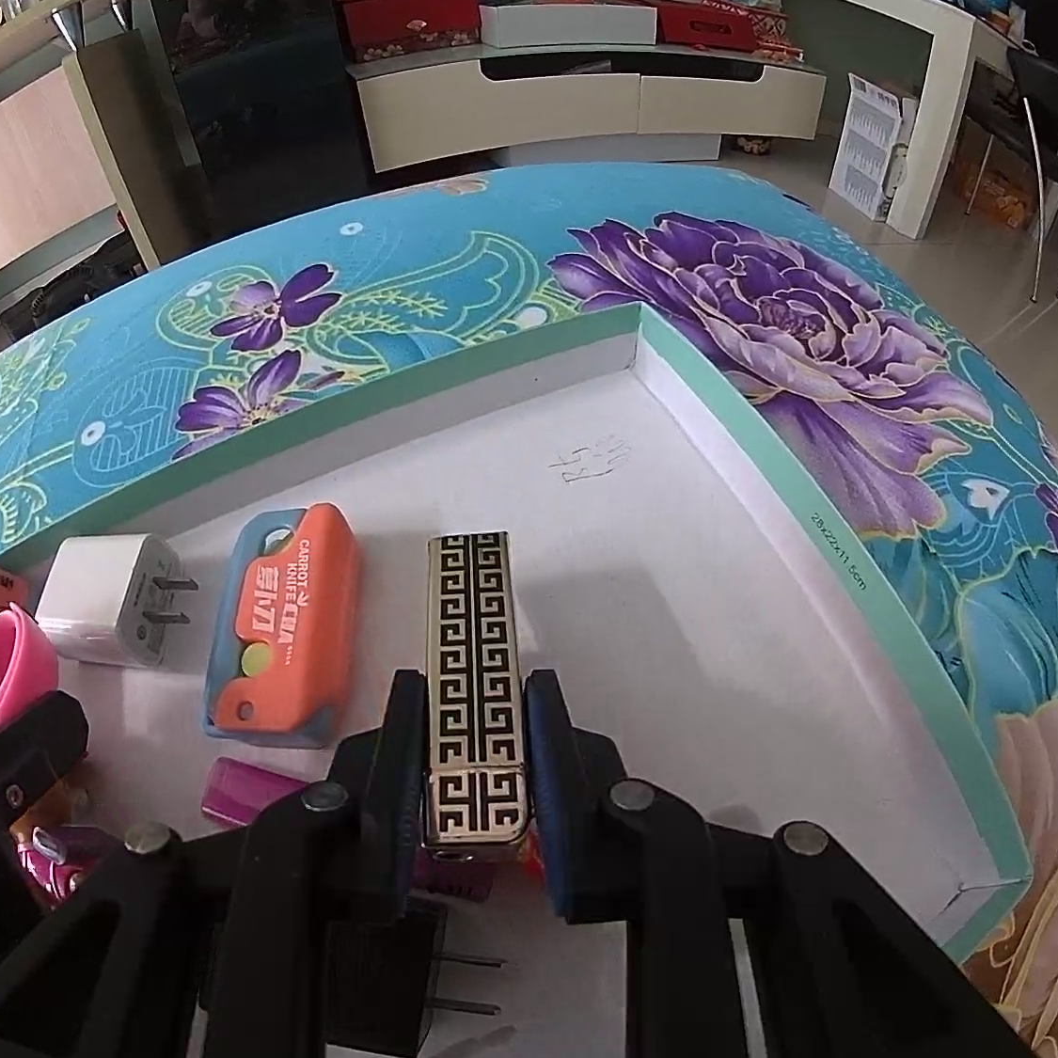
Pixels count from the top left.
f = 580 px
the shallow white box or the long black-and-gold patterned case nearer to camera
The long black-and-gold patterned case.

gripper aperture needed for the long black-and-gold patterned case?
Approx. 0.7 in.

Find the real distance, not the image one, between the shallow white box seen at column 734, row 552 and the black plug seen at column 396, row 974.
Approx. 6.0 in.

